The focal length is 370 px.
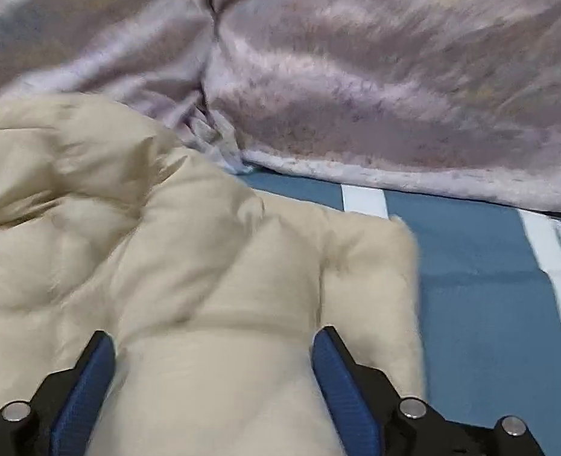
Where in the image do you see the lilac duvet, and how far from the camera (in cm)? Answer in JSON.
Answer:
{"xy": [396, 31], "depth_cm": 18.9}

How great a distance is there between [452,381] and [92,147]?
0.619 ft

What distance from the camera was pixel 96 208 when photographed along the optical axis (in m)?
0.131

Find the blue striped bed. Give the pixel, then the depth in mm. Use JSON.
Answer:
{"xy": [517, 333], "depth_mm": 167}

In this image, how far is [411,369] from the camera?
11.0 centimetres

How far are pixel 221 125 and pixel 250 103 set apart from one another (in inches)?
1.11

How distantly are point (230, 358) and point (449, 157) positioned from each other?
204 mm

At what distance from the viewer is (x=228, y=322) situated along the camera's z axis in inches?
4.28

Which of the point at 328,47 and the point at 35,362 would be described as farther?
the point at 328,47

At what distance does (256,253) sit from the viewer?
13.2cm

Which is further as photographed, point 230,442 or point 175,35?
point 175,35

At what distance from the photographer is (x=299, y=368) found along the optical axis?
103mm

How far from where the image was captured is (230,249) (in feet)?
0.423

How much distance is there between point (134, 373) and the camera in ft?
0.310

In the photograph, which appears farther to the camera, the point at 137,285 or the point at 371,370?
the point at 137,285

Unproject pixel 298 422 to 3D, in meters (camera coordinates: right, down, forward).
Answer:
(0.006, 0.049, 0.086)

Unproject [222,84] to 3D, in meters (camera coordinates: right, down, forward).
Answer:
(-0.037, -0.099, 0.239)

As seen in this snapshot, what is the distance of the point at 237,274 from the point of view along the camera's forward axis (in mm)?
124
